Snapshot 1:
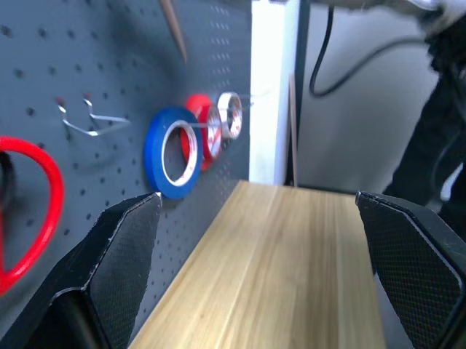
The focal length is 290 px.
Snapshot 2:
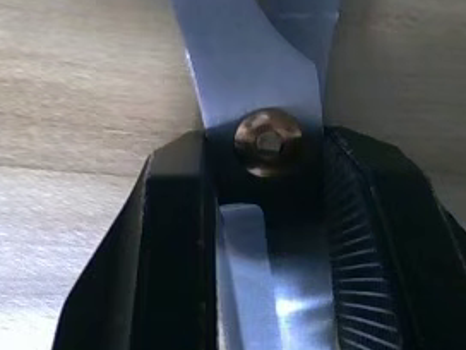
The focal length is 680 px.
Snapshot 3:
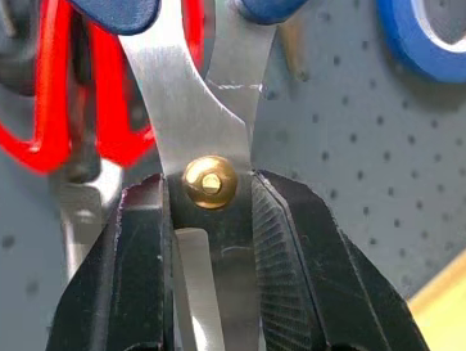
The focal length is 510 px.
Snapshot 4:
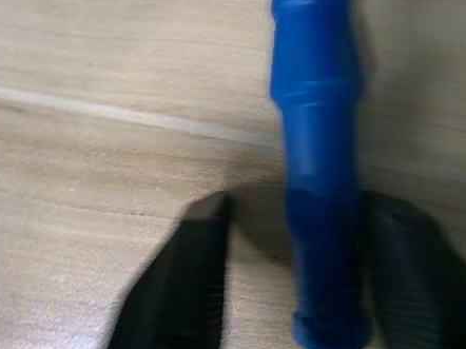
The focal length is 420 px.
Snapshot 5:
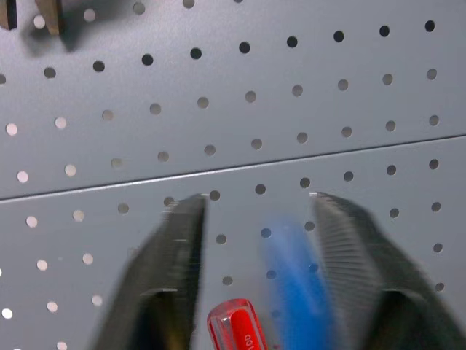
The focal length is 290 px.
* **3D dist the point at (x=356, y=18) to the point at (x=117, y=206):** 164 millimeters.
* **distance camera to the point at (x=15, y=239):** 156 millimeters.
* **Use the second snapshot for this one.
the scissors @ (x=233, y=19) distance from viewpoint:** 96 millimeters.
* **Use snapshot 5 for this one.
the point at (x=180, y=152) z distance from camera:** 155 millimeters.
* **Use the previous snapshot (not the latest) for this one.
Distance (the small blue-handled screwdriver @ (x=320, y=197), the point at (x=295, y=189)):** 6 millimeters.
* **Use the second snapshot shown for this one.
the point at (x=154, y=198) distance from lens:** 77 millimeters.
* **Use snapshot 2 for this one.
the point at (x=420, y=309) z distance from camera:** 67 millimeters.
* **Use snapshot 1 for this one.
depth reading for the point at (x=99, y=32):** 229 millimeters.
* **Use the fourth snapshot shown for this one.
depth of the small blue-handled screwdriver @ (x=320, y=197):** 91 millimeters.
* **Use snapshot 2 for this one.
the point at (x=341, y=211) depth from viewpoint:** 86 millimeters.
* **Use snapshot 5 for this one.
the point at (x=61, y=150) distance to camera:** 150 millimeters.
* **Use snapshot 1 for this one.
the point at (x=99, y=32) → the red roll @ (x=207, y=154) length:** 228 millimeters.
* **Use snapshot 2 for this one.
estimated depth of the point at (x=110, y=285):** 70 millimeters.
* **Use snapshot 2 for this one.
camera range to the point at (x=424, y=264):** 70 millimeters.
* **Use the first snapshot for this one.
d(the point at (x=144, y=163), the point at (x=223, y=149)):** 259 millimeters.
